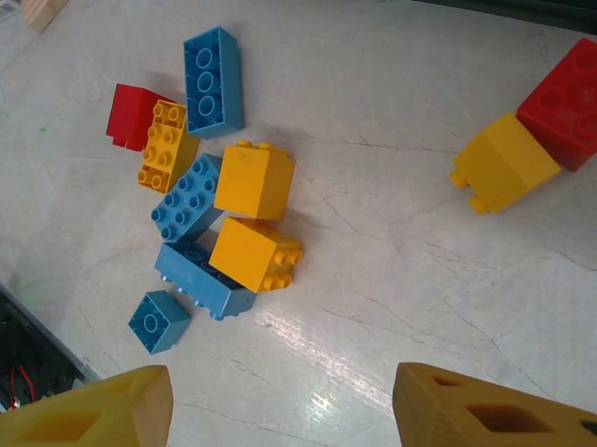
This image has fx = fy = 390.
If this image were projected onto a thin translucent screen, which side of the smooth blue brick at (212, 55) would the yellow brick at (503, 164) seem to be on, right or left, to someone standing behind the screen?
left
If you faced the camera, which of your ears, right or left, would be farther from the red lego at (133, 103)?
left
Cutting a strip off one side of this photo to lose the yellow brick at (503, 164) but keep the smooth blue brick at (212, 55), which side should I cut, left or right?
right
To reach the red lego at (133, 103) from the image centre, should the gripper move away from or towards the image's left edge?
towards
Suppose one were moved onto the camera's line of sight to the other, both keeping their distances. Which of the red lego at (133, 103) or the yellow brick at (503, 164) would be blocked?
the red lego
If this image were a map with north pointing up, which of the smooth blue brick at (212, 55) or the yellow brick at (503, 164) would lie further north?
the smooth blue brick
